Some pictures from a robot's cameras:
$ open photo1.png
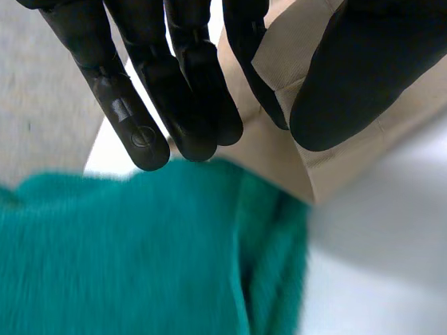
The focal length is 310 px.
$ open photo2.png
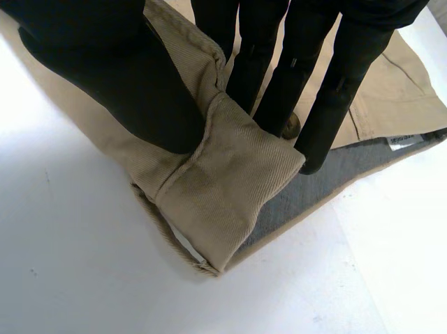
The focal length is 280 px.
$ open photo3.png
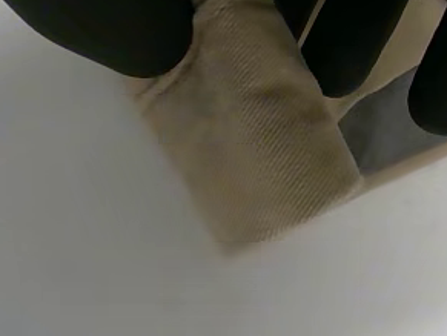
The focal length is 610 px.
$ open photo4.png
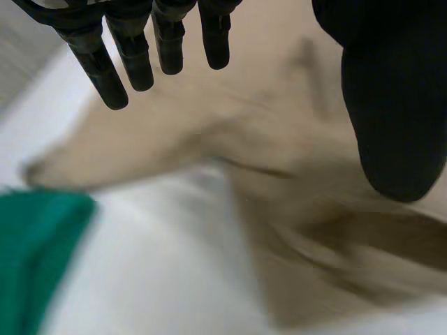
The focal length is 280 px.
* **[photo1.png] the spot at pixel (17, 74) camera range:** 19.1 inches
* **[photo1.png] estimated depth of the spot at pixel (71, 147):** 21.4 inches
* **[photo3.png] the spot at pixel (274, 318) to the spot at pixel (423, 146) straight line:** 2.7 inches
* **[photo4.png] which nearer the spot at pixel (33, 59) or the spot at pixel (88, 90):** The spot at pixel (88, 90)
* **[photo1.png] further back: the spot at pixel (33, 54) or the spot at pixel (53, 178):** The spot at pixel (33, 54)
